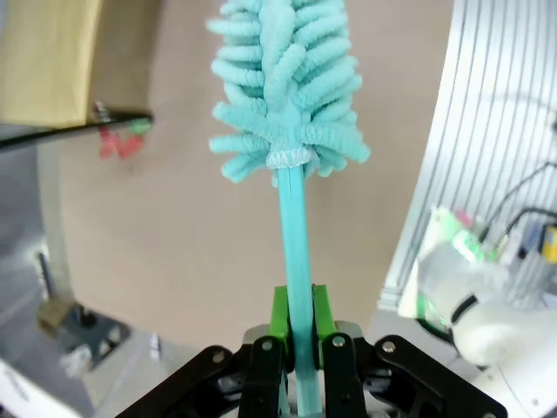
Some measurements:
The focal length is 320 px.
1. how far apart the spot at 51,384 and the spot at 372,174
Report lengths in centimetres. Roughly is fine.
about 344 centimetres
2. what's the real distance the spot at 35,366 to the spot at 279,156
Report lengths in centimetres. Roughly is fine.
about 351 centimetres
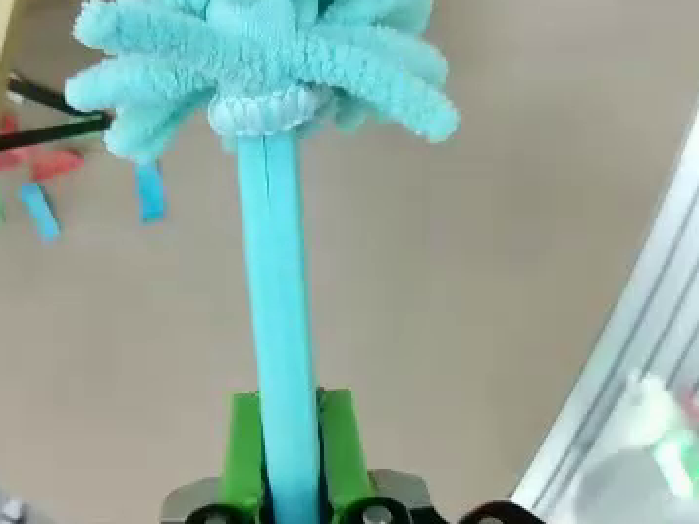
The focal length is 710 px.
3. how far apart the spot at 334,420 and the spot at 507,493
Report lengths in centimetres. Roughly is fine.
about 47 centimetres
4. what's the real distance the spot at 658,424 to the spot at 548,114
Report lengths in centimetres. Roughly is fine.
about 35 centimetres
